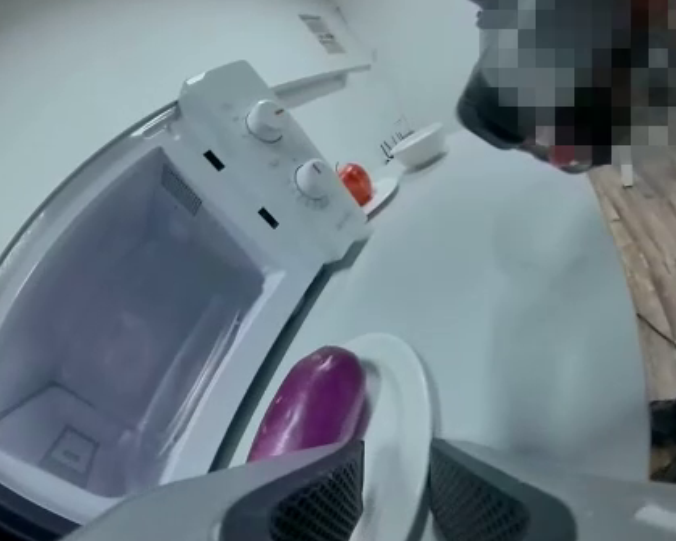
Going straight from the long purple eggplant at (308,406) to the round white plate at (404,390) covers 5 cm.
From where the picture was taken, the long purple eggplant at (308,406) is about 12 cm away.
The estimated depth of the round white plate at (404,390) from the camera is 12 cm.
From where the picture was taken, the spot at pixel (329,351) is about 14 cm away.
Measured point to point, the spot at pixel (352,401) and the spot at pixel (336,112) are 262 cm apart.
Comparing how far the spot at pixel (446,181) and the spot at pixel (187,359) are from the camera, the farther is the spot at pixel (446,181).
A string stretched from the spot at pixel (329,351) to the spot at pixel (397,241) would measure 17 cm.
